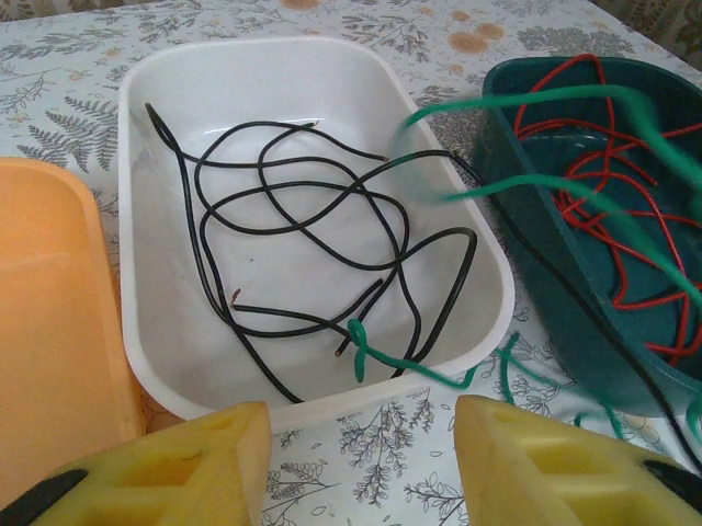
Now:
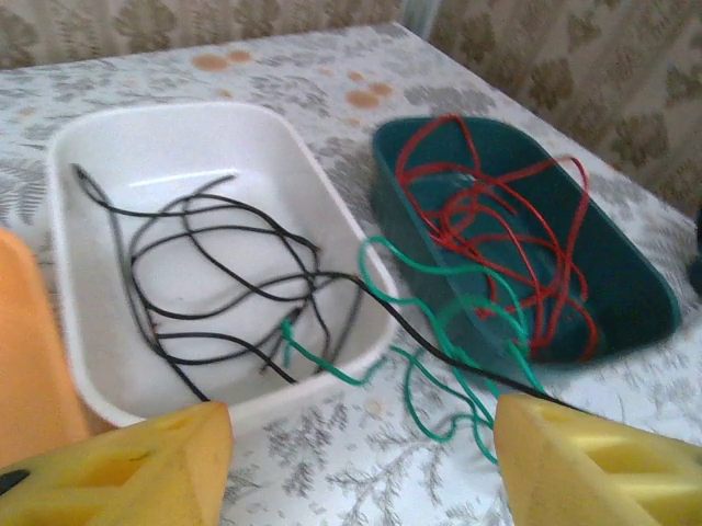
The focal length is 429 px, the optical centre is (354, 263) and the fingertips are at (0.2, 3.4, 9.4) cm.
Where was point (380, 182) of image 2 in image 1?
[489, 138]
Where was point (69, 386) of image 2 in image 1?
[120, 356]
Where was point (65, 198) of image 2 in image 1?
[133, 141]
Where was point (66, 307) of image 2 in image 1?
[122, 263]
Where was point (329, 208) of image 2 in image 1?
[428, 165]
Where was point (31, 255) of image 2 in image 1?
[94, 203]
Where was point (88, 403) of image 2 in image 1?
[139, 380]
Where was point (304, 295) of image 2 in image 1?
[391, 265]
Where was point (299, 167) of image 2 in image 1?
[394, 114]
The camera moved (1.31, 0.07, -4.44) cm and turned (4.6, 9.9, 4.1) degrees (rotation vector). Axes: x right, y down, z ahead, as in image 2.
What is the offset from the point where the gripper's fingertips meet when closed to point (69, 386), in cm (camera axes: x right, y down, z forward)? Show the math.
Match in image 1: (120, 356)
Lens distortion: small
With the camera's turn undone = (120, 356) rotated by (-4.6, -9.9, -4.1) degrees = (15, 429)
Disparity in x = 15 - 69 = -54 px
Pixels from centre = 15 - 354 = -339 px
Depth = (focal length * move right - pixels from centre * move ahead) / disparity = (429 * 1.31 - (-339) * (-4.44)) / (-54) = (561.99 - 1505.16) / (-54) = -943.17 / (-54) = 17.5 cm
Right of the camera ~ -11.8 cm
Down from the camera ~ 5.1 cm
From the fingertips = (right, down, depth) - fingertips = (-11.8, 5.1, 17.5) - (0.2, 3.4, 9.4) = (-12.0, 1.7, 8.1) cm
Between the fingers? no
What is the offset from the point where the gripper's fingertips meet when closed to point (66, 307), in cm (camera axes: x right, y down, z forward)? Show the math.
Match in image 1: (122, 263)
Lens distortion: small
With the camera's turn undone = (122, 263) rotated by (-4.6, -9.9, -4.1) degrees = (16, 321)
Disparity in x = 16 - 66 = -50 px
Pixels from centre = 16 - 354 = -338 px
Depth = (focal length * move right - pixels from centre * move ahead) / disparity = (429 * 1.31 - (-338) * (-4.44)) / (-50) = (561.99 - 1500.72) / (-50) = -938.73 / (-50) = 18.8 cm
Right of the camera ~ -12.8 cm
Down from the camera ~ 1.9 cm
From the fingertips = (right, down, depth) - fingertips = (-12.8, 1.9, 18.8) - (0.2, 3.4, 9.4) = (-13.0, -1.5, 9.4) cm
Between the fingers? no
